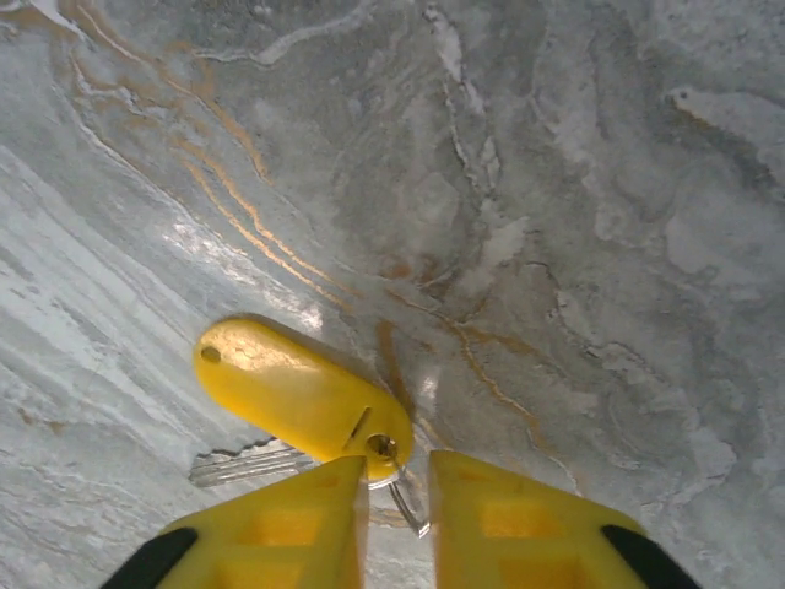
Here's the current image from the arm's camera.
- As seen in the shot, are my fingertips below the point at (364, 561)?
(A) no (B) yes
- (A) no
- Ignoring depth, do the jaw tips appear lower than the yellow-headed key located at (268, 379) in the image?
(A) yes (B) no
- (A) yes
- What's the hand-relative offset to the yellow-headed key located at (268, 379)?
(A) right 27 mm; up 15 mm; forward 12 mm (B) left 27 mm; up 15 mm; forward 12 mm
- (B) left 27 mm; up 15 mm; forward 12 mm
